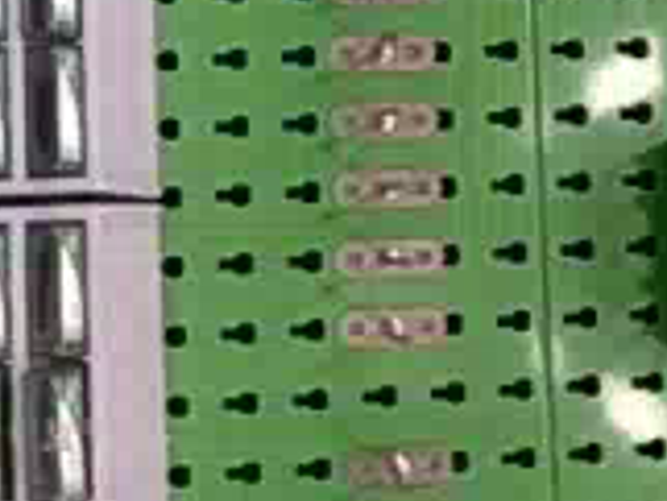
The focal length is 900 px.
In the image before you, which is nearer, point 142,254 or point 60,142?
point 60,142

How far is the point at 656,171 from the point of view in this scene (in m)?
0.64

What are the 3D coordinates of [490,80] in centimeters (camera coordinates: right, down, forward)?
(11.7, -12.5, 64.5)

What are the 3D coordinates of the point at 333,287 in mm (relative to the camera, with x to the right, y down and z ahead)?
(2, 26, 654)

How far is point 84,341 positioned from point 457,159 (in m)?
0.29

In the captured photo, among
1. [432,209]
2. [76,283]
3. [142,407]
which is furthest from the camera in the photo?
[432,209]

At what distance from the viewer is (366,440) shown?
2.157 feet

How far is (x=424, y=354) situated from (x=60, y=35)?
0.33 metres

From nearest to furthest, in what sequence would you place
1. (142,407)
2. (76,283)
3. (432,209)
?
(76,283) → (142,407) → (432,209)

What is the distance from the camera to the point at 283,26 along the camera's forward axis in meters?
0.65

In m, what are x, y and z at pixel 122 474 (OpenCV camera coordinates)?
(-0.119, 0.127, 0.537)

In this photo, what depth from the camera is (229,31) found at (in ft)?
2.13

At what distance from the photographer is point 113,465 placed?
525mm

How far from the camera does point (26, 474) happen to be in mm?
505

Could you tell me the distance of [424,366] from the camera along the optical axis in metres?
0.66

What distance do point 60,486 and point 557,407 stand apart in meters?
0.34

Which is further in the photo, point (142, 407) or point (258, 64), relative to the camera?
point (258, 64)

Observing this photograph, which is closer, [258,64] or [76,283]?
[76,283]

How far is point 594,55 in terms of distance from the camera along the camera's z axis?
25.28 inches

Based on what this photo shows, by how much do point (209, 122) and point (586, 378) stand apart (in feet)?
1.10

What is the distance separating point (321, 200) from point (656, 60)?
0.27 m

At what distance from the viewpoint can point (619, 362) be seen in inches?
25.59

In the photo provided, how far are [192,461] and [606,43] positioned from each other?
1.404 ft
